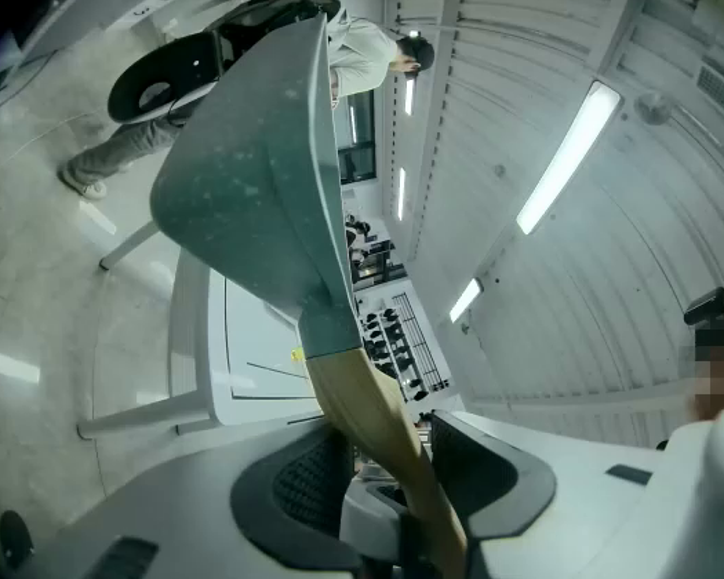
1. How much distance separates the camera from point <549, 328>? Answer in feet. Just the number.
5.8
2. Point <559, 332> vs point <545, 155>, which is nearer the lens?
point <545, 155>
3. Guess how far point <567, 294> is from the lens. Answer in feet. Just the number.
4.8
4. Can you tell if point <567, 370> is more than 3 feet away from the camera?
yes
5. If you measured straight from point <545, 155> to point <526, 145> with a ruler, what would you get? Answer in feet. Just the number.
1.0
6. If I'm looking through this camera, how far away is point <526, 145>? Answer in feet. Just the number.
5.1
